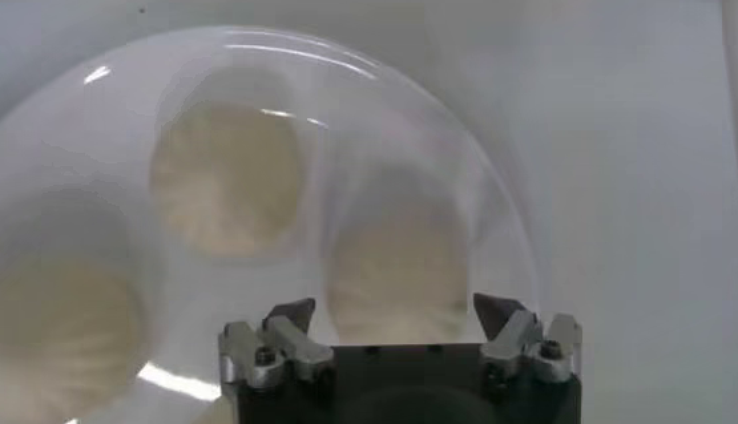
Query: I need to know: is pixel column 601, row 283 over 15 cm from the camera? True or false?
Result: true
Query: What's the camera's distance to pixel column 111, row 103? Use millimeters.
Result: around 233 mm
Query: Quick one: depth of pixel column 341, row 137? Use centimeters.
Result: around 25.2 cm
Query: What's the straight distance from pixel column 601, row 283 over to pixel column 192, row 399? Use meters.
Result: around 0.249 m
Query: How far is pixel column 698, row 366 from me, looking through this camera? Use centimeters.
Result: around 27.2 cm
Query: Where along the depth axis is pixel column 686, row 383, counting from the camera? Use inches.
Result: around 10.6 in
